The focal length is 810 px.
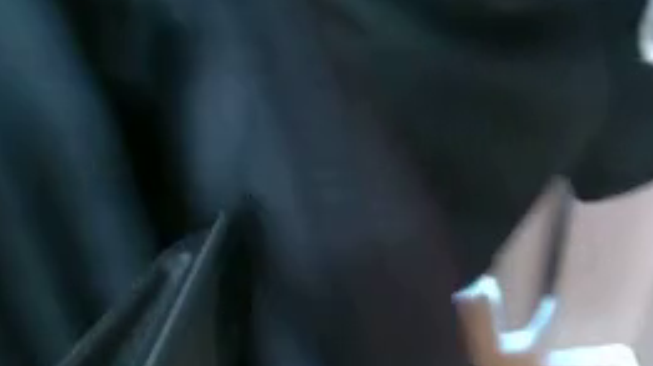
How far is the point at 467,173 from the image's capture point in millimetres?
590

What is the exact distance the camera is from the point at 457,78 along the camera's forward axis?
51.0 centimetres

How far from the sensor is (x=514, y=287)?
3.967 ft

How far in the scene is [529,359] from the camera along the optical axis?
1313mm

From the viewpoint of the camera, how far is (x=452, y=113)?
21.03 inches
